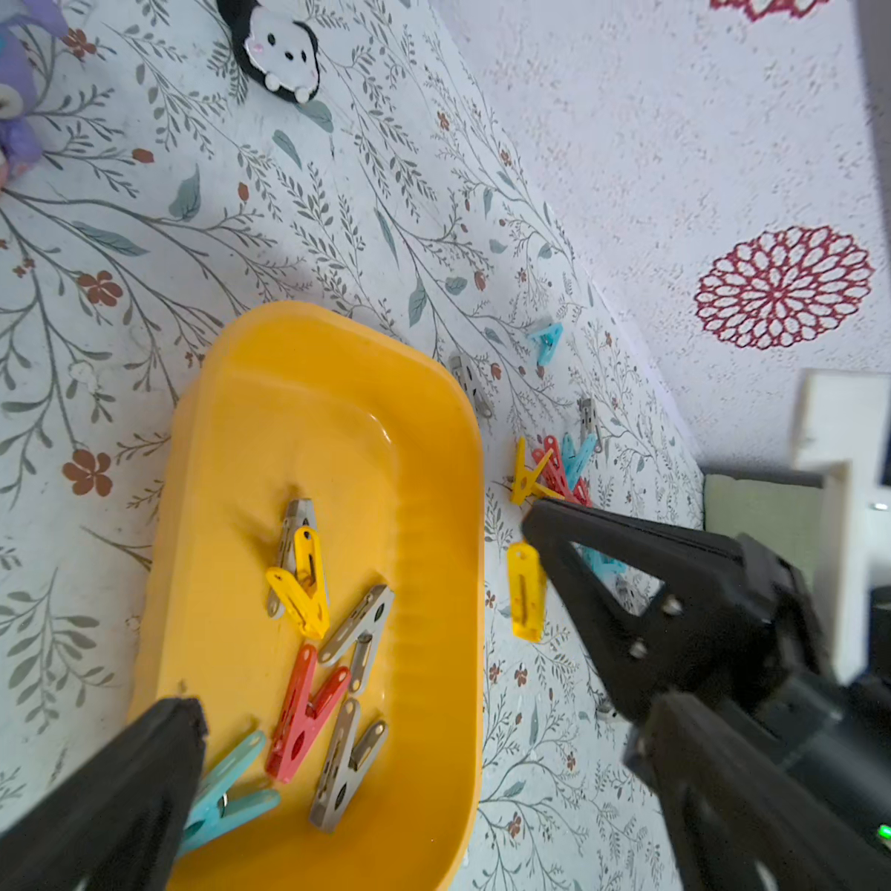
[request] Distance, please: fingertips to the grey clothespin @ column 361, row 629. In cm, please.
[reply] 18.8 centimetres
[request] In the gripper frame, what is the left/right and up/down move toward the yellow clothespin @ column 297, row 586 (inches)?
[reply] 2.5 inches to the left, 2.8 inches down
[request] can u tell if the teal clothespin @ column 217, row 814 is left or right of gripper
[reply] left
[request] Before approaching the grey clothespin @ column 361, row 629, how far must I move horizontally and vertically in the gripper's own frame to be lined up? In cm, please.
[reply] 4.1 centimetres to the left, 12.1 centimetres down
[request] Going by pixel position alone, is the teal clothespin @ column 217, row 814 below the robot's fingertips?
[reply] yes
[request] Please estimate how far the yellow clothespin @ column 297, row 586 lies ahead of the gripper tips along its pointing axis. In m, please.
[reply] 0.114 metres
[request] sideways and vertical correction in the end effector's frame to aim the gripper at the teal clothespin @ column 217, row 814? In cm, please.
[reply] 9.2 centimetres to the left, 13.9 centimetres down
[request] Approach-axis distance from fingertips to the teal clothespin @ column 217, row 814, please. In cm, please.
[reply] 5.9 centimetres
